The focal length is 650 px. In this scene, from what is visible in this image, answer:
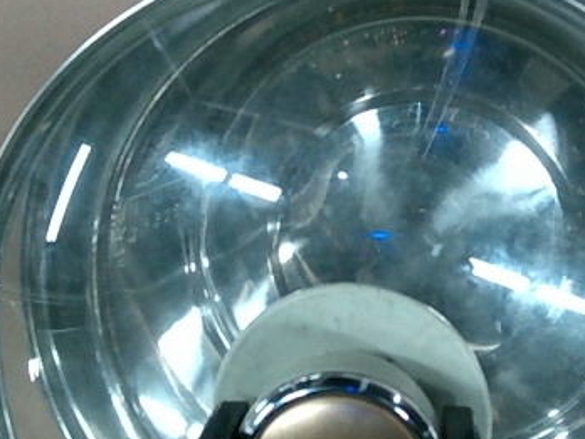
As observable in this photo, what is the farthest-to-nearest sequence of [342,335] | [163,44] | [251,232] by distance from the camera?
1. [251,232]
2. [163,44]
3. [342,335]

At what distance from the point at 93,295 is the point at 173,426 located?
49 mm

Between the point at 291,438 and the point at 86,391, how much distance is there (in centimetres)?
10.5

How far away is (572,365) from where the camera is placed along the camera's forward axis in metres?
0.195

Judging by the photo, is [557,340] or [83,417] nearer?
[557,340]

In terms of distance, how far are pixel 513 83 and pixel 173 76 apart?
99mm

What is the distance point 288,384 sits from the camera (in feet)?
0.458

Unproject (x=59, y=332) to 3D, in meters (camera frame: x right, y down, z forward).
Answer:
(-0.072, 0.036, 0.217)

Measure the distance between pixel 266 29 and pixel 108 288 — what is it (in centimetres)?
9.5

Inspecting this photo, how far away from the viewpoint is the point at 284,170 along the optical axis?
0.207 metres

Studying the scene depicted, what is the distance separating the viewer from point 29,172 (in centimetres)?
19.8

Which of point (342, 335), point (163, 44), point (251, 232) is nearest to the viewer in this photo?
point (342, 335)

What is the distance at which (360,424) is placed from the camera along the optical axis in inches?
5.25

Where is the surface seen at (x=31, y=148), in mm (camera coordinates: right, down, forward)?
(-73, -20, 195)

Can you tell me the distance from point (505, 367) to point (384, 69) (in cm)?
10.0

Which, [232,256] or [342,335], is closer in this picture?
[342,335]

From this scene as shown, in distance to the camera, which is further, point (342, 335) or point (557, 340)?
point (557, 340)

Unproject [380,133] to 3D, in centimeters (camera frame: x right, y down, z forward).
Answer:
(2.7, -2.6, 19.9)

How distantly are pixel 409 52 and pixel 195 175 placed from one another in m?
0.076

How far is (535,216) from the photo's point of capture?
0.191 m

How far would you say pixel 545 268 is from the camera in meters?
0.193

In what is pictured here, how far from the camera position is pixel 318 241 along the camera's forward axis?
0.205 m

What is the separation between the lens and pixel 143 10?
17.8cm
